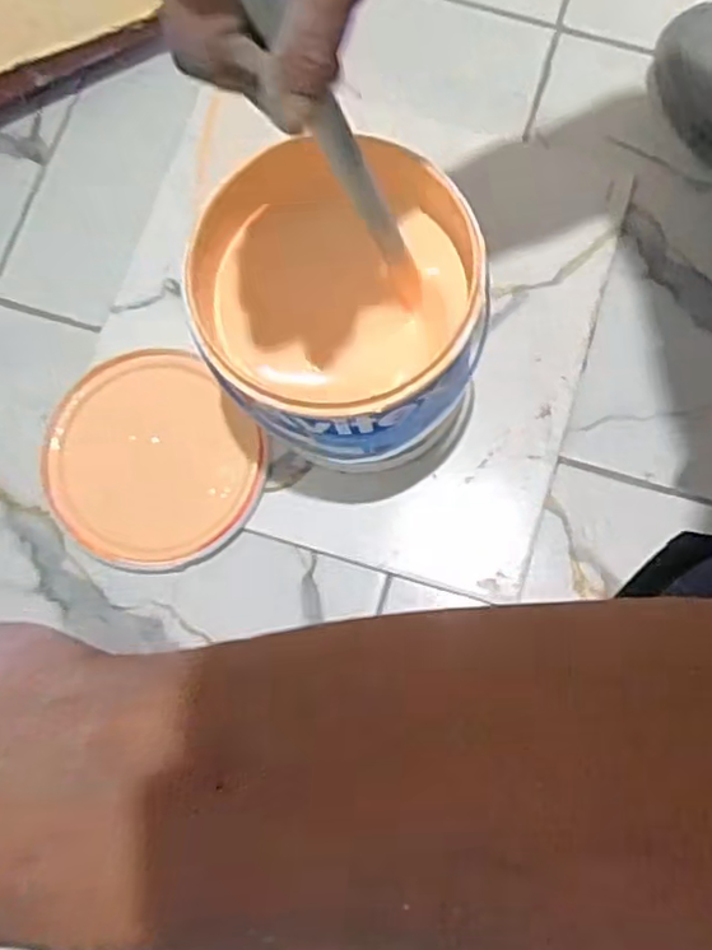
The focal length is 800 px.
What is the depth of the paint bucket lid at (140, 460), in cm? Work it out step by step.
Endpoints: (40, 460), (268, 460)
Physical size ≈ 18.4 cm
Size in pixels = 268 - 40 = 228 px
Depth = focal length × physical size / size in pixels = 800 × 18.4 / 228 = 64.6 cm
